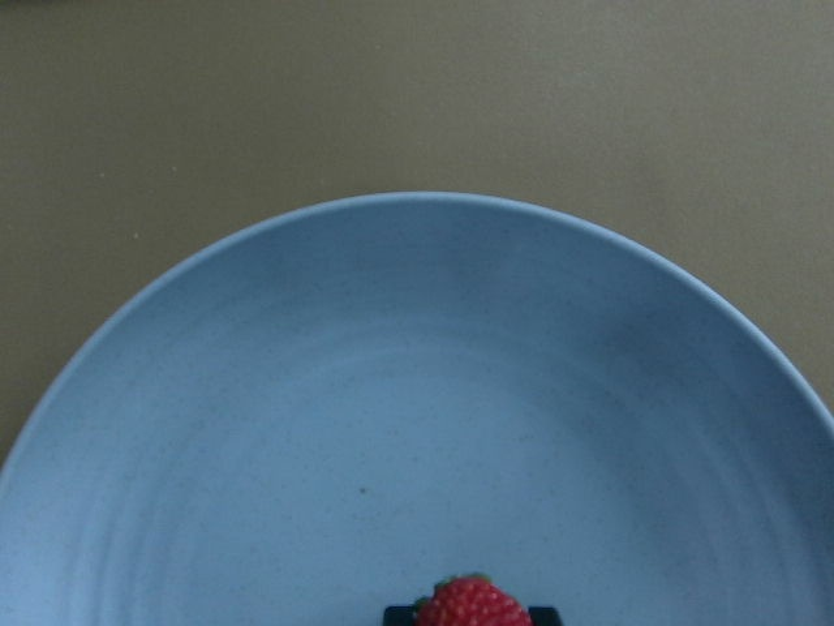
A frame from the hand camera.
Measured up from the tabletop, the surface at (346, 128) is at 0.0 cm.
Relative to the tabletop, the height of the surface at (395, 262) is 1.7 cm.
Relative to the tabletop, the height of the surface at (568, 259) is 2.0 cm.
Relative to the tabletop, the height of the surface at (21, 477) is 2.9 cm.
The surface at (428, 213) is 2.8 cm above the tabletop.
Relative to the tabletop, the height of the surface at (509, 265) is 1.7 cm.
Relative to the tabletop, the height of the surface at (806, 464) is 1.8 cm.
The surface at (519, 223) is 2.6 cm above the tabletop.
